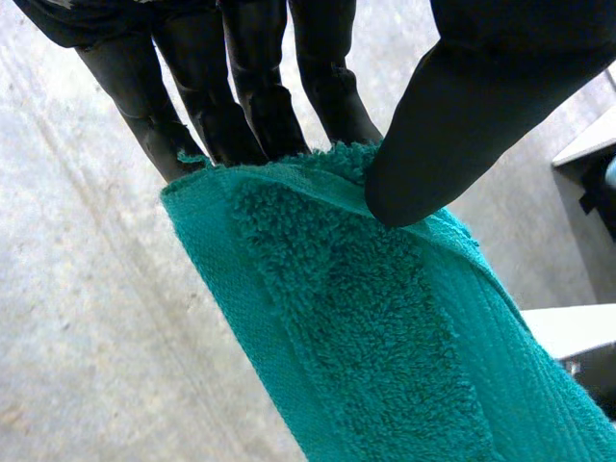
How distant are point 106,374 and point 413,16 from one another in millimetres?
1309

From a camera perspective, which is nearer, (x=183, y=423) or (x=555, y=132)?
(x=183, y=423)

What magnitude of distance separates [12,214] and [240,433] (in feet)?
1.868

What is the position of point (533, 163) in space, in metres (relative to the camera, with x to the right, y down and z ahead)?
(0.850, -0.269, 1.417)

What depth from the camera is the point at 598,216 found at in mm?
1600

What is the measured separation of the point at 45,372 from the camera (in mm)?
609

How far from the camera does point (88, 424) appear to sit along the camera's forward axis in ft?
2.033

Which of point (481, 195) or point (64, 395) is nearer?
point (64, 395)

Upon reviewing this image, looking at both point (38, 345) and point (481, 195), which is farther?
point (481, 195)

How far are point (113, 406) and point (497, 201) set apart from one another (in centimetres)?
123.0

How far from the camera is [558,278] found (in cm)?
138.2

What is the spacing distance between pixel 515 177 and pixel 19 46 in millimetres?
1439

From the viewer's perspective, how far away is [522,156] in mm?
1388

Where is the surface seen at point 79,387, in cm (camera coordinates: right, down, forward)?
(-38.3, 25.6, 62.5)

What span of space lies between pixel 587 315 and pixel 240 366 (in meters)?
0.697

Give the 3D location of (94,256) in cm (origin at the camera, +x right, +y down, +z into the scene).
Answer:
(-38.8, 4.1, 68.1)

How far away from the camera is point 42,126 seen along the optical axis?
0.687 metres

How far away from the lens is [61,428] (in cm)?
60.2

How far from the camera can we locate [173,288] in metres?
0.736

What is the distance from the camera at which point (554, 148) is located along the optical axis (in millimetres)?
1508

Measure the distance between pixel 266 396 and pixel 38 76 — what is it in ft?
2.486
